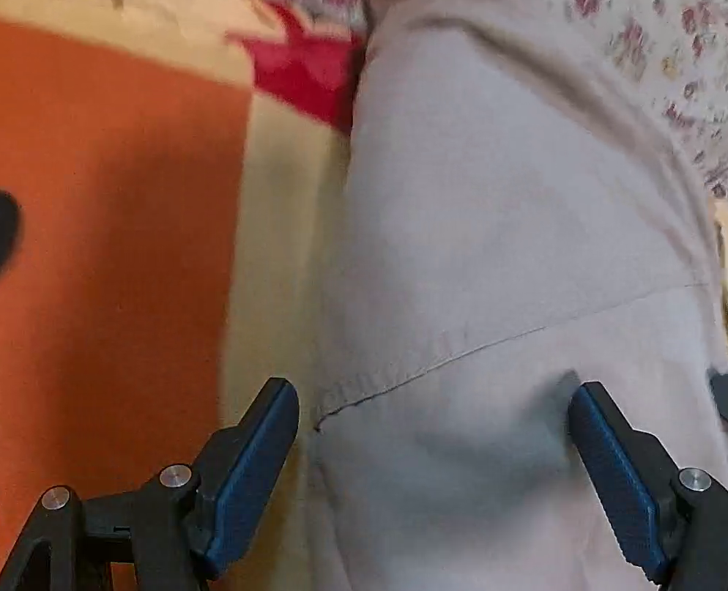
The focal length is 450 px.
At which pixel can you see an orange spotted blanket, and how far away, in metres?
(73, 129), 0.138 metres

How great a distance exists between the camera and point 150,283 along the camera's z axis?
133 mm

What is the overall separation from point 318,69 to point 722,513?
25.2 centimetres

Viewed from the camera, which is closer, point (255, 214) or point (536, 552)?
point (536, 552)

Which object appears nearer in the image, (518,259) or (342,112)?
(518,259)

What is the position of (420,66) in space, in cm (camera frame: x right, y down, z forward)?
(2.0, -9.3, 16.6)

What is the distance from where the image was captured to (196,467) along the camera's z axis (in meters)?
0.083

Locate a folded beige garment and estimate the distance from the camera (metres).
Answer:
[513, 239], 0.130 metres

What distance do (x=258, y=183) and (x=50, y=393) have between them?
10.8 cm

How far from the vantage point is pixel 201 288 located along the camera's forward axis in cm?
14.1

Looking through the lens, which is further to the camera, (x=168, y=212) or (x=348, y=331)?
(x=168, y=212)

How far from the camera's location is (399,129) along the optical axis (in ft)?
0.500

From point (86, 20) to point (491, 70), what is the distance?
0.642 ft

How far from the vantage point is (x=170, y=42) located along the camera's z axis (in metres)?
0.181

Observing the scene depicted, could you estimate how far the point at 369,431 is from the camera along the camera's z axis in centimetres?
11.3

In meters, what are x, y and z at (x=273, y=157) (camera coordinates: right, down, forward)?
(-0.039, -0.057, 0.179)

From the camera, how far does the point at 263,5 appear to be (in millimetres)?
207

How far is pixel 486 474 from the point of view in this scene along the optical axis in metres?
0.105

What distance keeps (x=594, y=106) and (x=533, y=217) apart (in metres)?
0.075
